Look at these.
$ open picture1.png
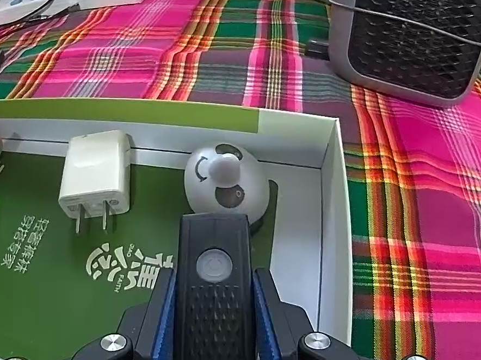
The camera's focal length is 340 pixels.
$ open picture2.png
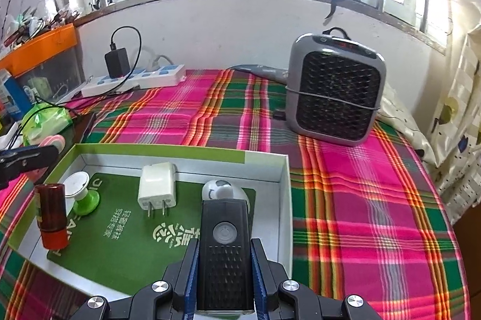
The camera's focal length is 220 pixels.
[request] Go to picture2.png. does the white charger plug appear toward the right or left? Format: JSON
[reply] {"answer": "left"}
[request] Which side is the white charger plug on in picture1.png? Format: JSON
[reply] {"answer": "left"}
